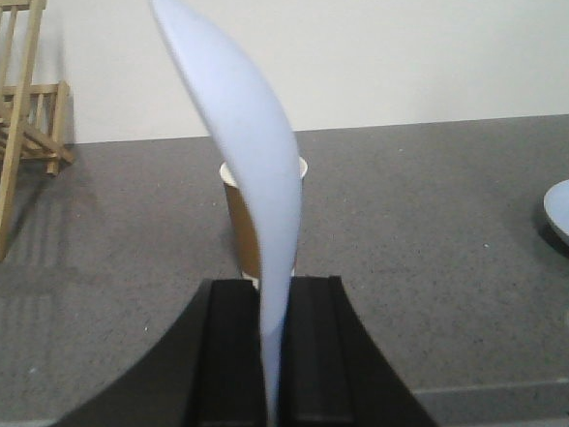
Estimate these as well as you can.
Does the surface at [327, 82] or the surface at [473, 235] sit farther from the camera?
surface at [327, 82]
In this image, which is closer: the surface at [381, 253] or the spot at [248, 153]?
spot at [248, 153]
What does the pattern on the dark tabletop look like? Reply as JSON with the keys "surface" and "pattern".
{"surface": "dark tabletop", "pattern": "speckled"}
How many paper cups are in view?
Just one.
Depth to the cup at [238, 233], please. Answer in centimetres.
49.4
Camera distance of the surface at [138, 392], in centimetres?
7.4
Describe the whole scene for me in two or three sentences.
A long, curved, pale bluish-white object is held up close to the camera by dark gripper fingers. Behind it, a brown and white cup stands on a dark grey surface, with a wooden rack on the left and part of a pale round dish at the right edge. A plain, light-coloured wall fills the background.
